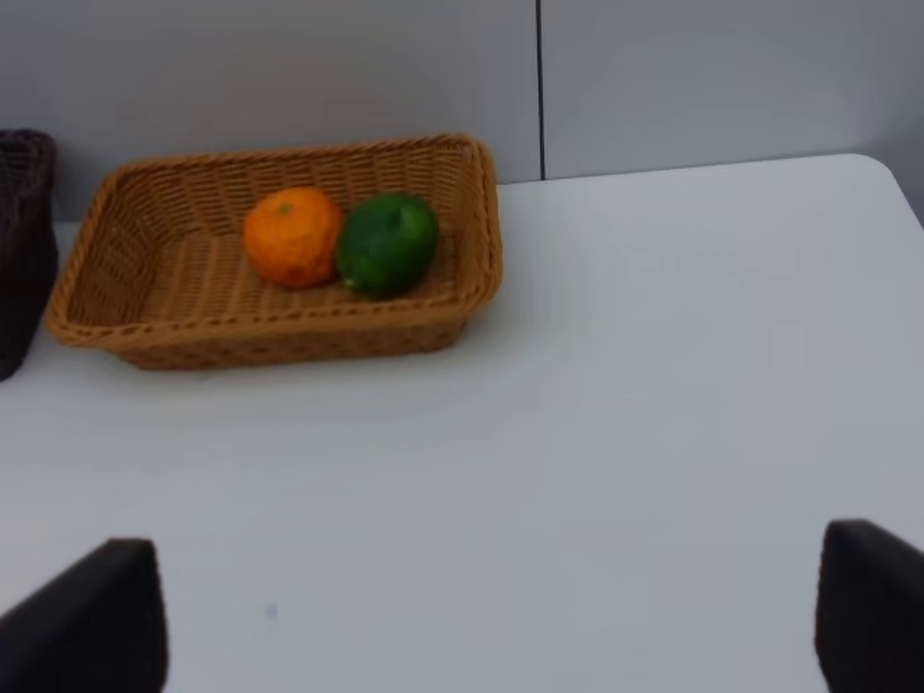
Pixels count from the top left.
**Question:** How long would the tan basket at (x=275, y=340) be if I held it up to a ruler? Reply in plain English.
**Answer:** At full length, the tan basket at (x=275, y=340) measures close to 29.5 centimeters.

